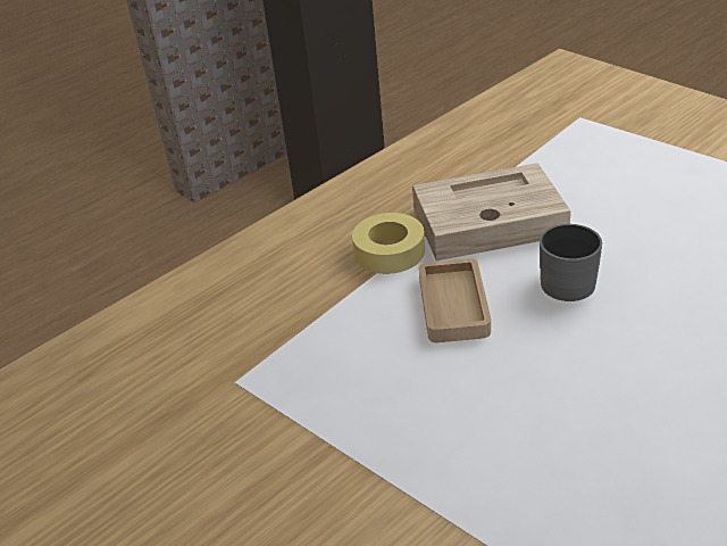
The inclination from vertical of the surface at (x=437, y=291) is 90 deg.
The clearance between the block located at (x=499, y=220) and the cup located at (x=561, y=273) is 0.036m.
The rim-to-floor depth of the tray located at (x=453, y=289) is 0.008m.
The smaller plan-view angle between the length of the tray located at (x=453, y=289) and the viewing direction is 1 deg.
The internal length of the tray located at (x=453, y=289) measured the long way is 0.069m.
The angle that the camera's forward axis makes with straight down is 52 deg.
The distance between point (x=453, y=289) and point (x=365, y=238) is 0.087m.
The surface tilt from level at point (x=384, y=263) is 90 deg.
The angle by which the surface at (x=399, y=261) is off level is 90 deg.
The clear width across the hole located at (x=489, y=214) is 0.017m.
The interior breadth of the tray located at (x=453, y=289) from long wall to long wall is 0.036m.
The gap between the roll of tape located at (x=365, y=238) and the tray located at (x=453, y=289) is 0.015m.
